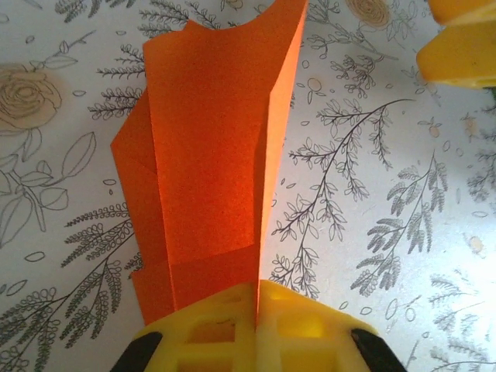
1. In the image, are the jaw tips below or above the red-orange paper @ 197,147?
The jaw tips appear below the red-orange paper @ 197,147 in the image.
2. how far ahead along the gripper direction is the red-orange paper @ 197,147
Close to 4.6 cm.
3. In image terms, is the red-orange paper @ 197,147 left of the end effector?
Yes.
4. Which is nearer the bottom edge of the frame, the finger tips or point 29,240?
The finger tips are nearer the bottom of the frame than point 29,240.
